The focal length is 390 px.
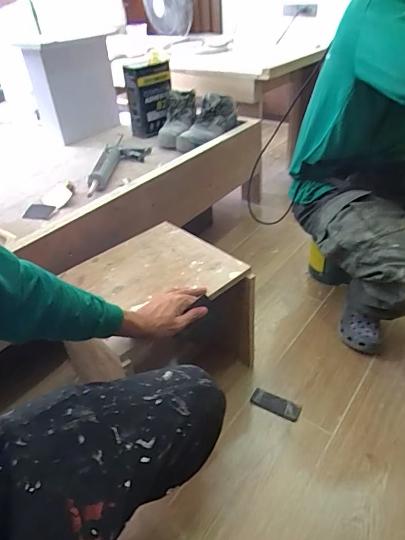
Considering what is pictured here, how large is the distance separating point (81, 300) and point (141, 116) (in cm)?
119.4

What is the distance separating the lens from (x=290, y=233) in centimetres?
152.4

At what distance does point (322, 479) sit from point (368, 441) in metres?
0.140

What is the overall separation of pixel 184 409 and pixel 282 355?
559mm

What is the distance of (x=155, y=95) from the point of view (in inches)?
59.17

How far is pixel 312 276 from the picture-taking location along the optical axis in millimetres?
1337

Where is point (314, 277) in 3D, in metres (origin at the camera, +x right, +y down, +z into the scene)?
(0.383, 0.025, 1.331)

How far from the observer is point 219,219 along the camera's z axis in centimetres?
166.4

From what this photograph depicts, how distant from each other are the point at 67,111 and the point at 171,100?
19.20 inches

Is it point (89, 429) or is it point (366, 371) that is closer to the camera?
point (89, 429)

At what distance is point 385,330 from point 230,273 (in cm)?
55.1

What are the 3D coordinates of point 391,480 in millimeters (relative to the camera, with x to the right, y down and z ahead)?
(383, 427, 790)

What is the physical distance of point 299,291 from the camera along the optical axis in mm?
1297

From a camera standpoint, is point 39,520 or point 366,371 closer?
point 39,520

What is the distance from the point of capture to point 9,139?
6.862ft

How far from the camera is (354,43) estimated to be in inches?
32.65

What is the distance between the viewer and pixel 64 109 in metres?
1.659

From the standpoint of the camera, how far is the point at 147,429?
53.8 cm

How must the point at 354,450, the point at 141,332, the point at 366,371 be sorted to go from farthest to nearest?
the point at 366,371, the point at 354,450, the point at 141,332

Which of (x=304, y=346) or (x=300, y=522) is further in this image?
(x=304, y=346)

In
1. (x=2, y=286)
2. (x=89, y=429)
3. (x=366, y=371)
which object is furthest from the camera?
(x=366, y=371)

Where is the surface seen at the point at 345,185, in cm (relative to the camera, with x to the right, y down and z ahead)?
(36.4, -21.4, 99.4)

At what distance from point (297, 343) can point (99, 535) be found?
75.9 cm
